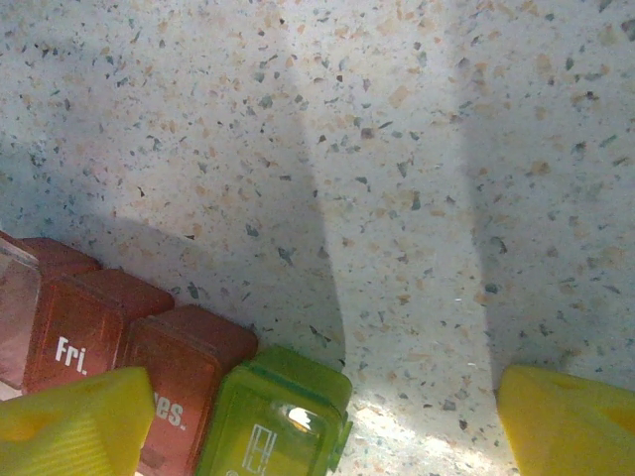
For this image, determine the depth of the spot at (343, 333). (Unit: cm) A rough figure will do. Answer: About 10 cm from the camera.
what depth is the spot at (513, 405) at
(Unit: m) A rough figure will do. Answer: About 0.09 m from the camera.
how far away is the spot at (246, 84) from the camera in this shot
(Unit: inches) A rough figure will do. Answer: About 4 in from the camera.
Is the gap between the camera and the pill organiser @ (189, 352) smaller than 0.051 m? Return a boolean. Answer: False
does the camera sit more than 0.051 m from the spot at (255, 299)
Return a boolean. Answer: True
